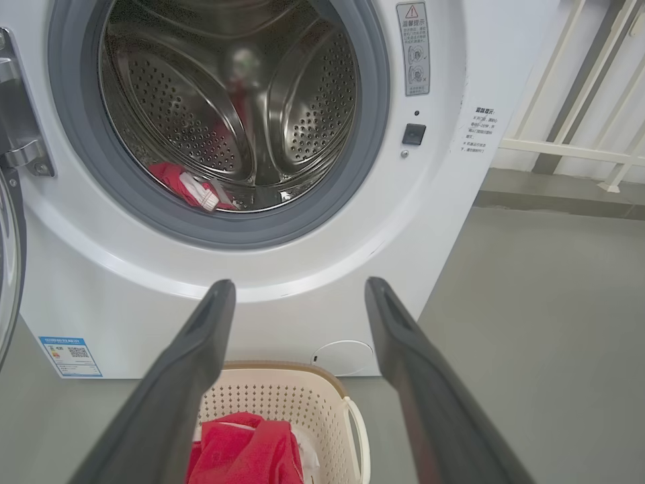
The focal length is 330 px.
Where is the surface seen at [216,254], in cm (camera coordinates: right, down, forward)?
(-14.5, 1.8, 44.1)

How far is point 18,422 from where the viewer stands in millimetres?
477

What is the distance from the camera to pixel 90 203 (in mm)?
372

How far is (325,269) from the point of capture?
471mm

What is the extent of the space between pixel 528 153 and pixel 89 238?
180.8cm

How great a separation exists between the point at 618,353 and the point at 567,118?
107.6cm

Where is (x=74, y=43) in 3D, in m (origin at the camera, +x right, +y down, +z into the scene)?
(-0.227, -0.183, 0.284)

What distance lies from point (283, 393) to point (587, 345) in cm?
78.5

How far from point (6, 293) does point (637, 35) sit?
2.006 meters

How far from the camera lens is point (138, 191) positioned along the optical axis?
0.382 meters

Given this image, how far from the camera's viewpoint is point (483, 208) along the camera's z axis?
55.03 inches

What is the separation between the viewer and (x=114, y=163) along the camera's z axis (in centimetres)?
36.4

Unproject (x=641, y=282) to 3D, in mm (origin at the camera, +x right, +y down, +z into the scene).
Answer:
(1055, 134, 1100)

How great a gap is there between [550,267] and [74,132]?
128.1cm

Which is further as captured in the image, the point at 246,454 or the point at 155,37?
the point at 155,37

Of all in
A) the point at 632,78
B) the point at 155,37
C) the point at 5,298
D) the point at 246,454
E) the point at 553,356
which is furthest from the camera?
the point at 632,78

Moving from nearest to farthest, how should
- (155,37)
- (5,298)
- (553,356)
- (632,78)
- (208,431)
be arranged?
(5,298)
(208,431)
(155,37)
(553,356)
(632,78)

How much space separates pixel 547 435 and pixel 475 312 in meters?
0.313

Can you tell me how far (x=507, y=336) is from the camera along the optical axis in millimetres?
810

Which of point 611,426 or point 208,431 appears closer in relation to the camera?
point 208,431

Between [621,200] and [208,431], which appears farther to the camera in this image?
[621,200]

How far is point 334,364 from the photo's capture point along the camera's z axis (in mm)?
586

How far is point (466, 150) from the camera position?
0.381 metres
